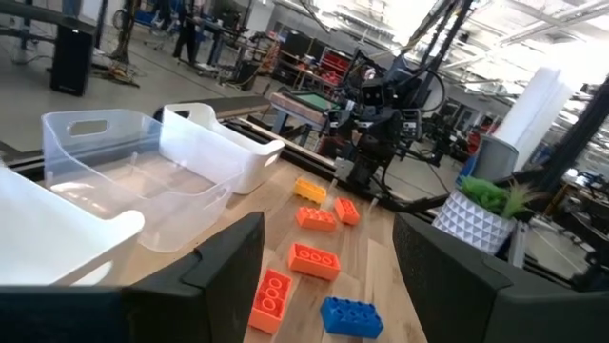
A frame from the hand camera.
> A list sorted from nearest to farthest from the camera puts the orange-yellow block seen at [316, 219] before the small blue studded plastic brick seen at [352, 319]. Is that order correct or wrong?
wrong
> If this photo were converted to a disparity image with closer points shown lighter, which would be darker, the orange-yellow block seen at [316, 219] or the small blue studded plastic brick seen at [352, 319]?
the orange-yellow block
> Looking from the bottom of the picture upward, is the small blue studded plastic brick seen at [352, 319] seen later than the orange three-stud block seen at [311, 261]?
no
